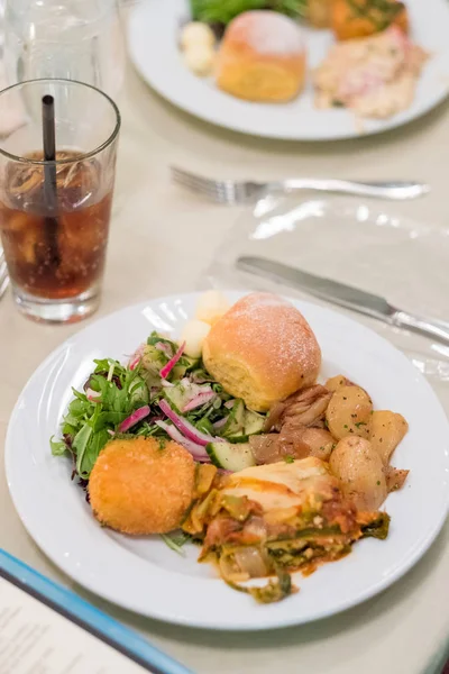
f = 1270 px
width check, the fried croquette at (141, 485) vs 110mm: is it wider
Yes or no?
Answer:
no
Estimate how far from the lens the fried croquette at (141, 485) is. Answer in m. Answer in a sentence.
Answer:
The fried croquette at (141, 485) sits 0.718m from the camera.
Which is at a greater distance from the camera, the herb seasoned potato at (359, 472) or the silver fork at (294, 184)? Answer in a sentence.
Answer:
Seen from the camera, of the herb seasoned potato at (359, 472) and the silver fork at (294, 184) the further one is the silver fork.
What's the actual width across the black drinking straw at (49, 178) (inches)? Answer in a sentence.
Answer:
The black drinking straw at (49, 178) is approximately 0.2in in width.
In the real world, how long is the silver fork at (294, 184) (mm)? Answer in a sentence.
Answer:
End to end, the silver fork at (294, 184) spans about 210mm.
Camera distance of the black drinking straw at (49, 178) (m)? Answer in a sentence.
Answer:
The black drinking straw at (49, 178) appears at a camera distance of 0.824m.
